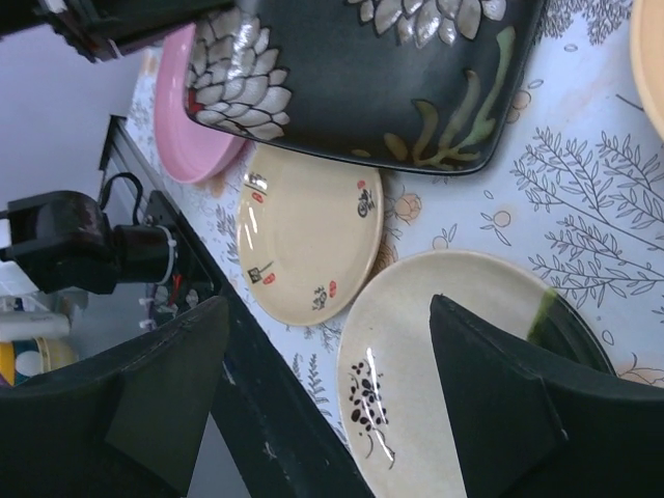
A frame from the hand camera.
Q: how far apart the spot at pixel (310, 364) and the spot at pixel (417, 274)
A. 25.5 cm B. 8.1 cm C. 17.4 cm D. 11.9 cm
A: D.
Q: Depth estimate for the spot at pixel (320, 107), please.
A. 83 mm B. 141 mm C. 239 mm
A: C.
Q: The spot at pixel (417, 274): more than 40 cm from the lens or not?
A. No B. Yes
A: A.
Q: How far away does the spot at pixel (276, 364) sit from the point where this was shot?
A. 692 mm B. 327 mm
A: B.
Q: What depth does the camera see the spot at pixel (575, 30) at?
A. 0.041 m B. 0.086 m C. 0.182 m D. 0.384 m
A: C.
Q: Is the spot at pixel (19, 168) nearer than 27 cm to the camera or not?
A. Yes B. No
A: B.
